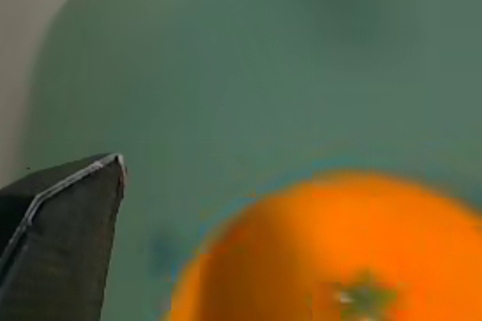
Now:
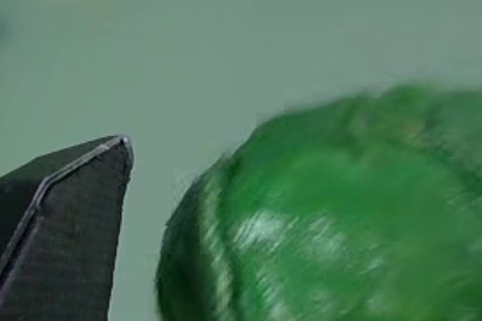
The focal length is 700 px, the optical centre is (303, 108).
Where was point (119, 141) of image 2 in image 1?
on the gripper
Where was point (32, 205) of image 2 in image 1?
on the gripper
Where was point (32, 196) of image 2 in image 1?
on the gripper
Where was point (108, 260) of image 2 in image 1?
on the gripper
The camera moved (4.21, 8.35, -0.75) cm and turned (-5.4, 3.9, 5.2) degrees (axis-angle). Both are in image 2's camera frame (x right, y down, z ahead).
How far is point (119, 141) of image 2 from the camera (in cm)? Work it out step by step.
Same point in image 1: it moves with the camera, so can't triangulate
Depth ≈ 9.7 cm
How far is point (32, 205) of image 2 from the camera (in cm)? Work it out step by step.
Same point in image 1: it moves with the camera, so can't triangulate
Depth ≈ 7.1 cm
